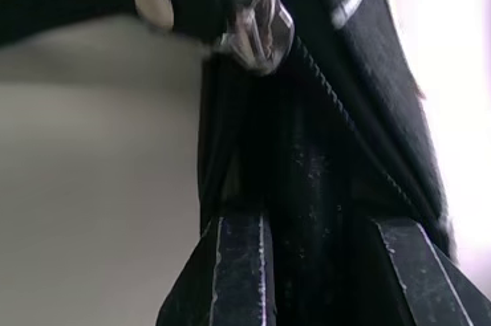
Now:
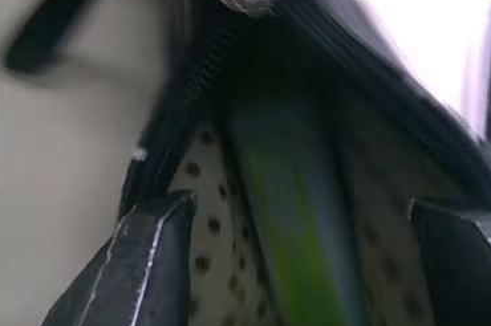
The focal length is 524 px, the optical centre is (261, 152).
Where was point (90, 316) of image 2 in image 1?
on the gripper
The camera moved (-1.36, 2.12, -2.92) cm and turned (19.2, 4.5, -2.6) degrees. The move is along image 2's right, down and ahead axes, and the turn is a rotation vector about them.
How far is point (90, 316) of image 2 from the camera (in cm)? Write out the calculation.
Same point in image 1: it moves with the camera, so can't triangulate
Depth ≈ 6.1 cm
